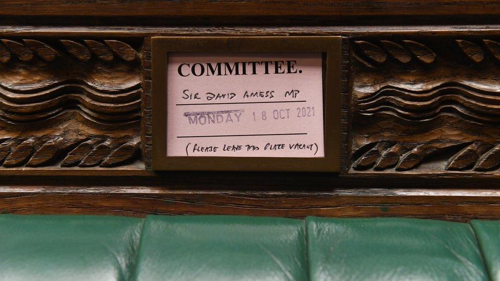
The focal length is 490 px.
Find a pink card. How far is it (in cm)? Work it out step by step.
Pixel: (245, 105)
Endpoints: (166, 105), (321, 105)
Apparent size = 321 - 166 = 155 px
True size: about 8.9 cm
Depth = focal length * true size / apparent size = 490 * 8.9 / 155 = 28.1 cm
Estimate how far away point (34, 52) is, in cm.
28.2
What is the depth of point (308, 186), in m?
0.285
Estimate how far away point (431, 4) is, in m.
0.274
